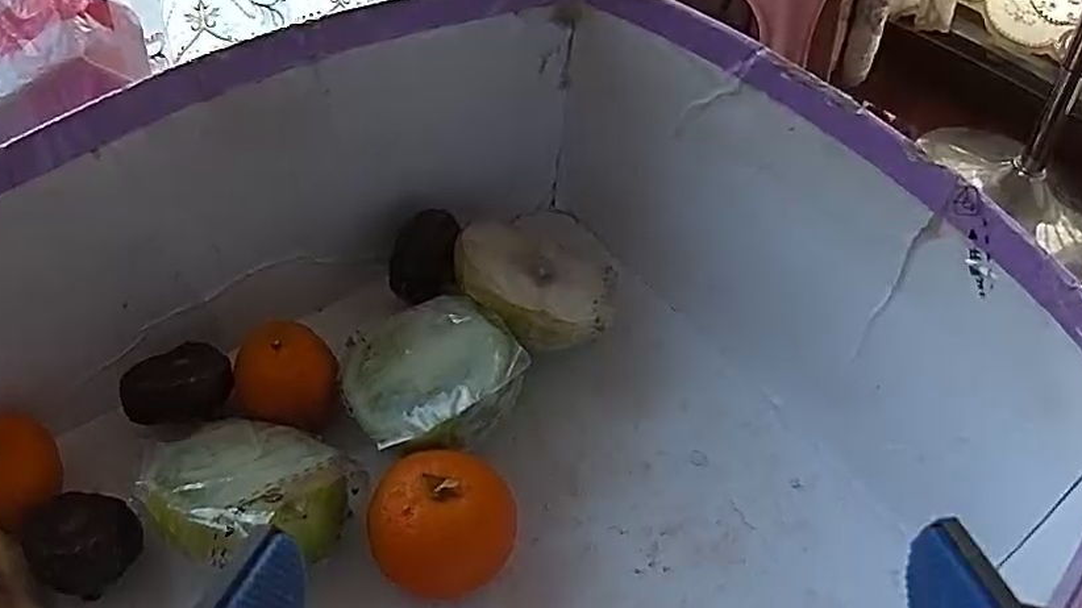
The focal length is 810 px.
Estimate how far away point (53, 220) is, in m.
0.208
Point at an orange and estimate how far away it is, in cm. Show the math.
Location: (440, 521)
Opposite edges: (366, 525), (516, 525)
Size in the image = 516 - 366 = 150 px
True size ≈ 4.3 cm
Depth = focal length · true size / size in the image = 810 · 4.3 / 150 = 23.2 cm
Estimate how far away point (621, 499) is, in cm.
26.6
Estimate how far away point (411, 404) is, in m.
0.242
